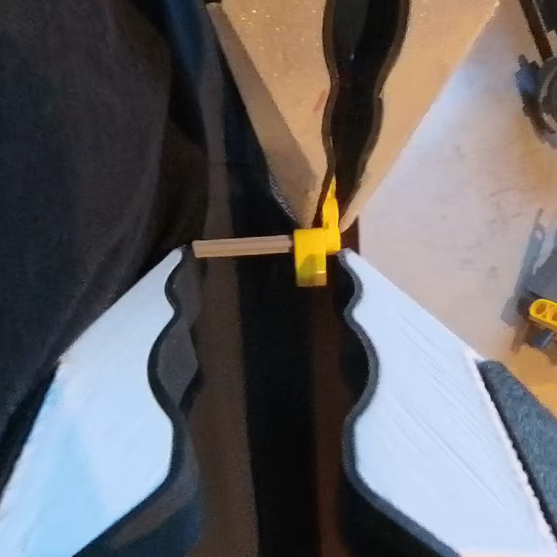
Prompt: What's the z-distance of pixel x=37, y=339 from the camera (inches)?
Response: 2.8 inches

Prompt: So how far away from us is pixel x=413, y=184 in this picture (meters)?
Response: 0.186 meters

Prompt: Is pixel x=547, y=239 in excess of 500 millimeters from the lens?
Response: No

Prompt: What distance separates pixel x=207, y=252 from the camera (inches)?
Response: 5.4 inches

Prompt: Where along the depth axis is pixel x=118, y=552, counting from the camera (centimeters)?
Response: 6.2 centimeters

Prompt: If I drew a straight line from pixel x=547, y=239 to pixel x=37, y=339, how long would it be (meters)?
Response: 0.207 meters

